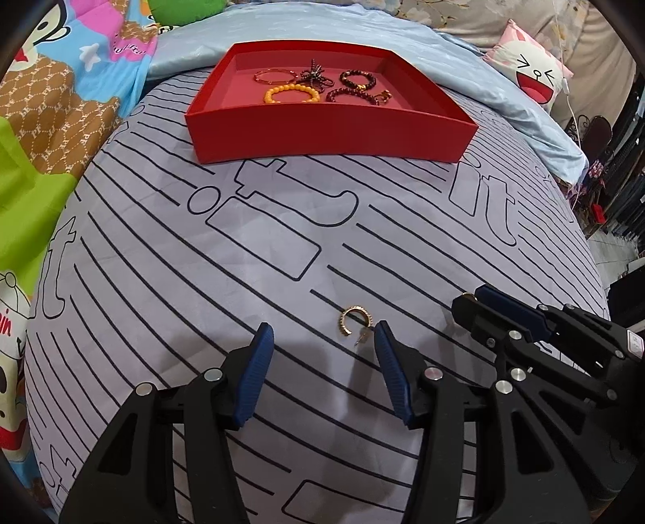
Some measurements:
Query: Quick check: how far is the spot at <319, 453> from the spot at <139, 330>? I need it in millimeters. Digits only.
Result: 122
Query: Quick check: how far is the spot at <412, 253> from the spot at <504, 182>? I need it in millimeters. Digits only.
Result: 182
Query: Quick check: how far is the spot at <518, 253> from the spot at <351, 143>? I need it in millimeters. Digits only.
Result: 176
